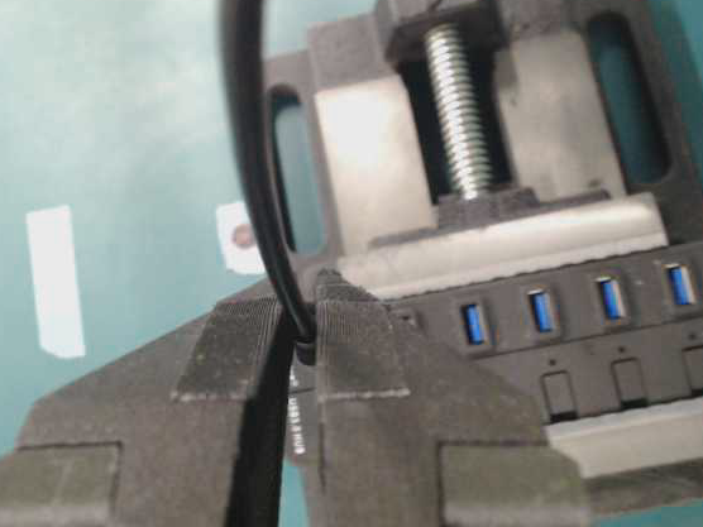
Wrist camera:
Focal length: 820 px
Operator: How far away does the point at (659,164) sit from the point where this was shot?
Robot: 30.9 cm
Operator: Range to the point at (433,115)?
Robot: 31.6 cm
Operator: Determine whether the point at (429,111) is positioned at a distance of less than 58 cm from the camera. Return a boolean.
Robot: true
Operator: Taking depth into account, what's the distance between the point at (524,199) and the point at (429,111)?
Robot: 7.0 cm
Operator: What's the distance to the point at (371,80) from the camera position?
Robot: 30.0 cm
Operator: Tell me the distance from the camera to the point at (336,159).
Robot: 29.2 cm
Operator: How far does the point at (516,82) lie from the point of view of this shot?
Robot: 29.2 cm
